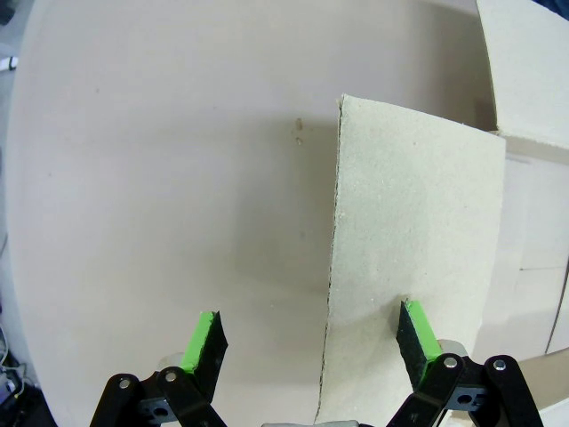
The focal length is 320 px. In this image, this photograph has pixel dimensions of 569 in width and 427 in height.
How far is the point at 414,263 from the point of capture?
139 mm

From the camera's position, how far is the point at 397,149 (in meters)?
0.129

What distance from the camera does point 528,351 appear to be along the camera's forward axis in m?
0.303

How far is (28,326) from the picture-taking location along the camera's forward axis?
29.1 centimetres

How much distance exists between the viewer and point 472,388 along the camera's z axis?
0.081 meters

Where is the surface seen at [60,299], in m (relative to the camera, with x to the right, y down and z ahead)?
(-0.245, 0.088, 0.285)

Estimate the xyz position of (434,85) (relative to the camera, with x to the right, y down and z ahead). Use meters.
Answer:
(0.138, -0.122, 0.259)

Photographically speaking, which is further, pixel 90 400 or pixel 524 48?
pixel 90 400

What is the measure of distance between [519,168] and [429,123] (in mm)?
224

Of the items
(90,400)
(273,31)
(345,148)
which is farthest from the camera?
(90,400)

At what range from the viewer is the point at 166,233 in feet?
0.904

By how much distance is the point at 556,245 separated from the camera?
283 mm

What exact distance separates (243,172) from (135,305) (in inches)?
6.59

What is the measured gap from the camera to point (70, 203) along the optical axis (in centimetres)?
27.0

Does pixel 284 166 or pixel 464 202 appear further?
pixel 284 166

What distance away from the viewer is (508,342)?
29.9cm

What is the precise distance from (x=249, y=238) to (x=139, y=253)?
4.15 inches

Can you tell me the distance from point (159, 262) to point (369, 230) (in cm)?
21.3

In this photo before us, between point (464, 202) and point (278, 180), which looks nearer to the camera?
point (464, 202)

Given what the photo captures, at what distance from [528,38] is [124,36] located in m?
0.350

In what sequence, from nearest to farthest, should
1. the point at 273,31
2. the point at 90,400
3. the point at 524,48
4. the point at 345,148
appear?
the point at 345,148
the point at 524,48
the point at 273,31
the point at 90,400

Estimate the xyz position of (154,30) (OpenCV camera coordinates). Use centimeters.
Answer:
(-12.1, -17.4, 24.7)

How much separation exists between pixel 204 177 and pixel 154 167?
4.7 cm
